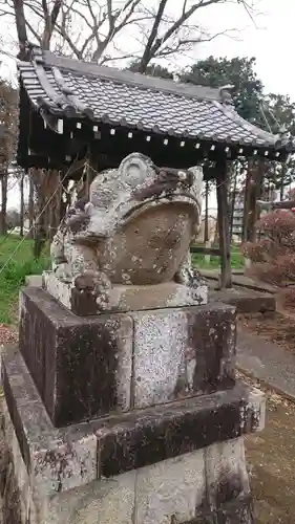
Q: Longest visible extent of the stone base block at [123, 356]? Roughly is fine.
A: 1.0 metres
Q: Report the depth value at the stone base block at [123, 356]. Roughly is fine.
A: 2.2 metres
